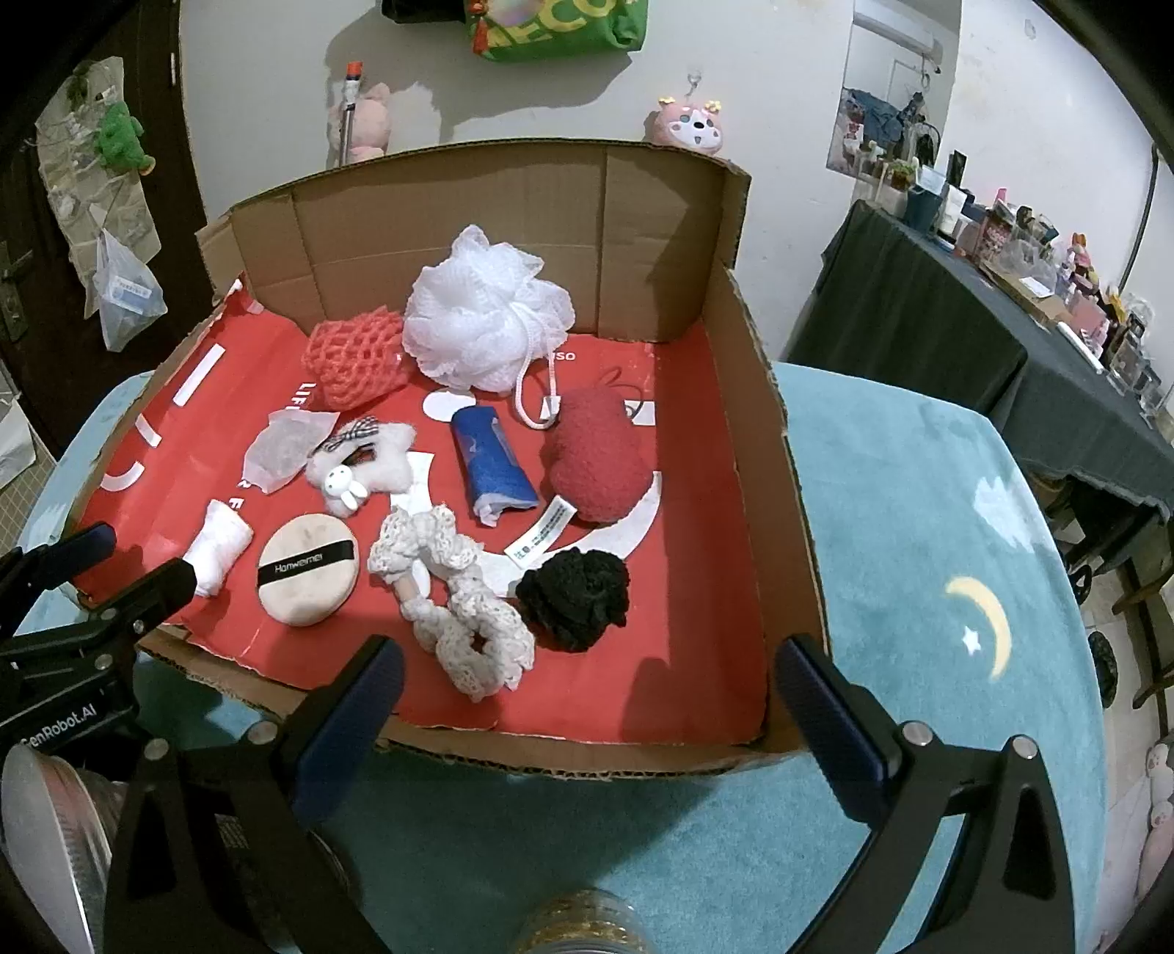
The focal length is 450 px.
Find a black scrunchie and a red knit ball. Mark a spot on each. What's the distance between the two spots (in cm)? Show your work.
Black scrunchie: at (572, 594), depth ≈ 14.8 cm
Red knit ball: at (601, 472), depth ≈ 19.2 cm
Offset across the image ≈ 4.6 cm
Depth offset = 19.2 - 14.8 = 4.4 cm
Total distance = √(offset across the image² + depth offset²) = √(4.6² + 4.4²) = 6.4 cm
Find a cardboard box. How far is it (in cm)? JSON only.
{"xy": [633, 227], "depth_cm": 22.8}
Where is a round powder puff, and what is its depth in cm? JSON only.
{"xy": [307, 571], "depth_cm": 16.9}
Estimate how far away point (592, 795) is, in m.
0.14
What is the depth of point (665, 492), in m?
0.22
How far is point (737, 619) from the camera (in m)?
0.16
